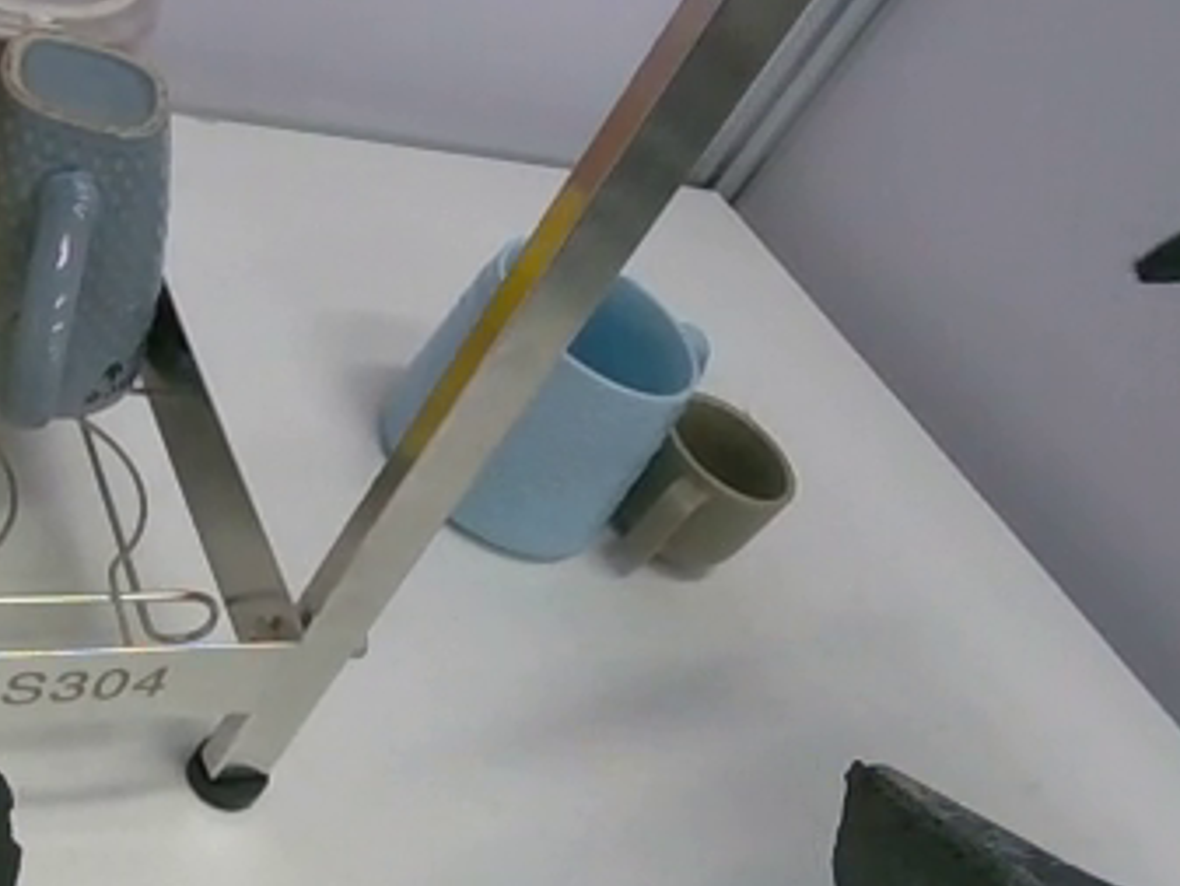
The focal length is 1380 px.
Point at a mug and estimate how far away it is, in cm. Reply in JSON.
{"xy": [43, 253], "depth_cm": 34.4}
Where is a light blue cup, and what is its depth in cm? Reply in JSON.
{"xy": [554, 481], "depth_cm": 51.8}
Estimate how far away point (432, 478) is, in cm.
32.1
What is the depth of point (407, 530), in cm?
33.3
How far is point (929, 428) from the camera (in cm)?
86.4
